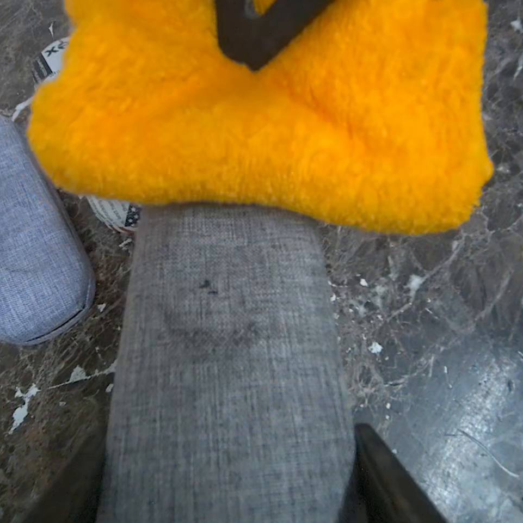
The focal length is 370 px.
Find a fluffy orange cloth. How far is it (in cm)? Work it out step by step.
Position in the image: (345, 136)
Opposite edges: (70, 44), (480, 92)
Apparent size = √((480 − 70)² + (92 − 44)²) = 413 px
True size ≈ 10.9 cm
Depth = focal length × true size / apparent size = 370 × 10.9 / 413 = 9.8 cm
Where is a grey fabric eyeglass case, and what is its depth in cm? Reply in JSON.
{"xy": [18, 251], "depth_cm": 20.1}
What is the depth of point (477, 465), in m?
0.166
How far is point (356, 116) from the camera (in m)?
0.098
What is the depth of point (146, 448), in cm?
7.8
